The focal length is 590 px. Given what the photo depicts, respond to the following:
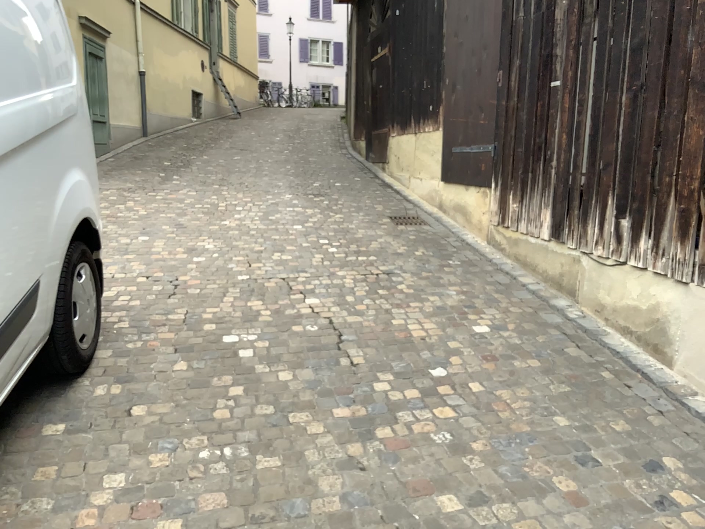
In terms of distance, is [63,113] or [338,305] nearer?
[63,113]

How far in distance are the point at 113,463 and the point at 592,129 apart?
3386 millimetres

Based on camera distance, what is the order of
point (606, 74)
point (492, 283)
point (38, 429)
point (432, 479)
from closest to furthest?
point (432, 479) < point (38, 429) < point (606, 74) < point (492, 283)

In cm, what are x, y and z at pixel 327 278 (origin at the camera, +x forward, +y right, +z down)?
(464, -15, 11)

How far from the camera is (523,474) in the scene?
2338 millimetres

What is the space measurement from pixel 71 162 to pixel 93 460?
134cm

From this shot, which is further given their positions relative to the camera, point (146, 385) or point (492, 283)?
point (492, 283)

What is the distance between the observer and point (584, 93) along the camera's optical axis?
13.0ft

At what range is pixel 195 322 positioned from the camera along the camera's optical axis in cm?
372

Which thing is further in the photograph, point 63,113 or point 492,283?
point 492,283

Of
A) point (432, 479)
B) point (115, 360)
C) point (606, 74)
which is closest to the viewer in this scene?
point (432, 479)

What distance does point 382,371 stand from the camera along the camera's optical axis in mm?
3172

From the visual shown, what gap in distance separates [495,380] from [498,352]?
0.36 m

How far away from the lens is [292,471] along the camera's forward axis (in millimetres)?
2334

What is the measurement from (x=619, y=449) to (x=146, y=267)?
3597 millimetres

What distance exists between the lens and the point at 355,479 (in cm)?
229

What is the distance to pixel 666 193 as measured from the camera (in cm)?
316

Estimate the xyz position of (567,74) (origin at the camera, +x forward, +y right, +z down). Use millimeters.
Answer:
(4176, 1563, -1348)

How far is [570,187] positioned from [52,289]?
333cm

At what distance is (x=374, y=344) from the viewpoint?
11.5ft

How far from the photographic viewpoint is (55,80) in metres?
2.70

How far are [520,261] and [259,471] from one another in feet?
10.9

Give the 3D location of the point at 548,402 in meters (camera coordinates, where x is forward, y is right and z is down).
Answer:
(2.89, 0.99, 0.67)
